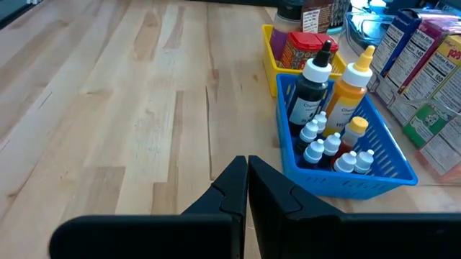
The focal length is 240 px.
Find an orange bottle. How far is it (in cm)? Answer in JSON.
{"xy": [346, 97], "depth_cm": 25.7}
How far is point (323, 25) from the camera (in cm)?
36.9
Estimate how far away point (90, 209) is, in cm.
21.0
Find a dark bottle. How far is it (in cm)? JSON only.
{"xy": [309, 101], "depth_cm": 26.0}
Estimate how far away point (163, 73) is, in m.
0.372
